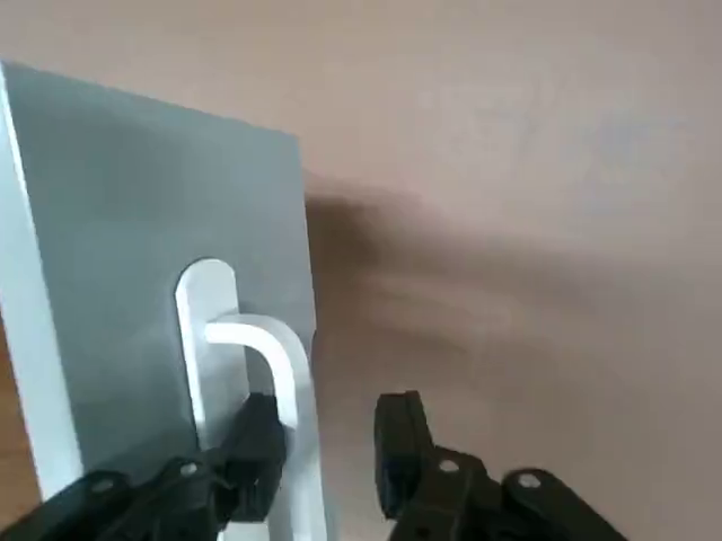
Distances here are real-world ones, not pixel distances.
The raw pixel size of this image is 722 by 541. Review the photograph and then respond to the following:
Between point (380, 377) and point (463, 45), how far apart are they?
294 mm

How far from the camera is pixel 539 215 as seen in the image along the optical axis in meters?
0.35

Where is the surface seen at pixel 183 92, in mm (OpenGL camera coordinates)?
(-177, 179, -424)

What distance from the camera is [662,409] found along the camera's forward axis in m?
0.34

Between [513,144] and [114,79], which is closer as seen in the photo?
[513,144]

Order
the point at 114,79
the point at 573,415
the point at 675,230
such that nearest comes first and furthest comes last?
the point at 675,230, the point at 573,415, the point at 114,79

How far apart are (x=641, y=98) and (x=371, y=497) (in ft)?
1.40

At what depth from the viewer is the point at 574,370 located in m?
0.36

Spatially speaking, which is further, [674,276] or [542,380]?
[542,380]

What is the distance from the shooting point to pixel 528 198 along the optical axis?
1.135 ft

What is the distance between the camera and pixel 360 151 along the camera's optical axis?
381mm

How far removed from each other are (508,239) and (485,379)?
0.12 meters

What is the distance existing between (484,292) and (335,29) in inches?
10.09

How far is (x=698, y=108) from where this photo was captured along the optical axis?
301mm

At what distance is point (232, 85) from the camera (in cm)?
40.6

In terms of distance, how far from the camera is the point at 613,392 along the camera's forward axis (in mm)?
353

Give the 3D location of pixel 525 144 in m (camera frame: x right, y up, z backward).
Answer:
(0.125, 0.102, -0.340)

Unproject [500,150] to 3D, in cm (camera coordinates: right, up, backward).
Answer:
(10.8, 9.9, -34.6)

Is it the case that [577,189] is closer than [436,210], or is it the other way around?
[577,189]

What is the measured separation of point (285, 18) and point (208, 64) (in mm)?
89

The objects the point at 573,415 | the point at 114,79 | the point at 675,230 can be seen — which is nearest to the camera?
the point at 675,230

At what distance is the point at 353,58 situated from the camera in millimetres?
367

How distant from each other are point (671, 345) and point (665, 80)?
19.6 cm
